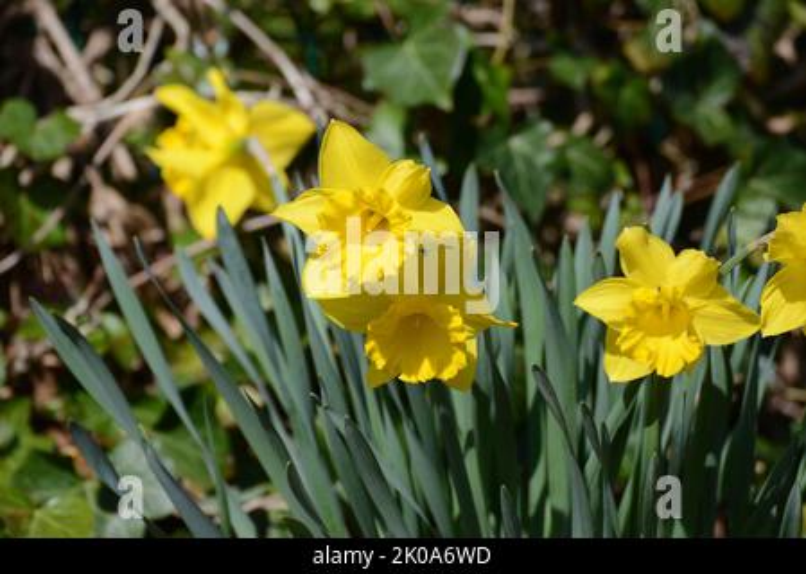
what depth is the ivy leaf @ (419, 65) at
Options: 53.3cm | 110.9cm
110.9cm
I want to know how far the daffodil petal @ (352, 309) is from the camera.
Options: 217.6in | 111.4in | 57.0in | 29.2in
29.2in
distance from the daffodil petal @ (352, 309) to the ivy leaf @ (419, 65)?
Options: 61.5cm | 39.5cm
39.5cm
